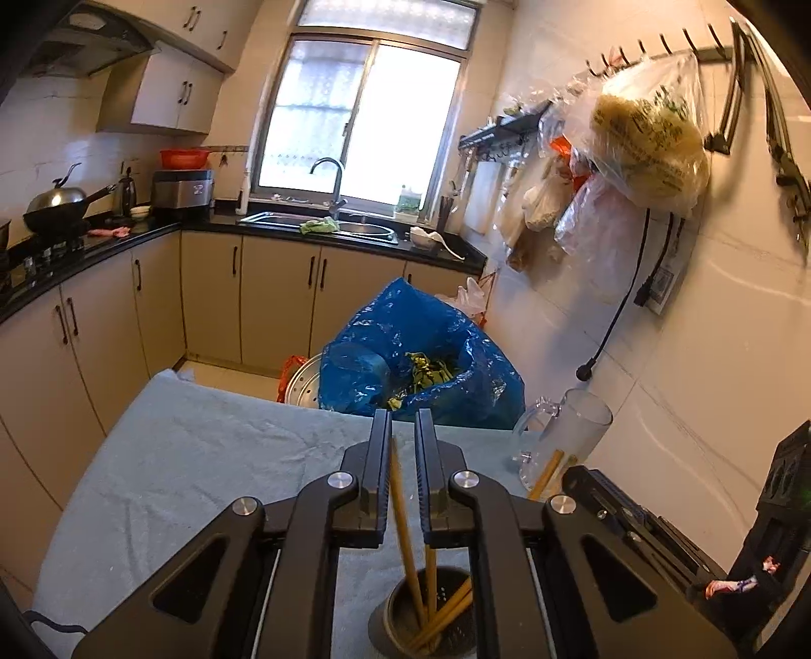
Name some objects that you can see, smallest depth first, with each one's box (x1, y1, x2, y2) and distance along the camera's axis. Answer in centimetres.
clear glass mug: [512, 389, 613, 500]; 33.9 cm
clear plastic bag: [555, 174, 645, 303]; 49.8 cm
blue plastic bag: [318, 278, 525, 429]; 67.8 cm
clear plastic bag: [496, 78, 554, 117]; 67.8 cm
clear plastic bag: [522, 155, 574, 232]; 71.7 cm
clear plastic bag: [493, 153, 528, 246]; 90.5 cm
clear plastic bag: [435, 277, 486, 321]; 113.4 cm
green cloth: [300, 216, 340, 234]; 127.4 cm
stainless steel sink: [239, 211, 398, 244]; 140.9 cm
metal faucet: [310, 157, 346, 221]; 156.7 cm

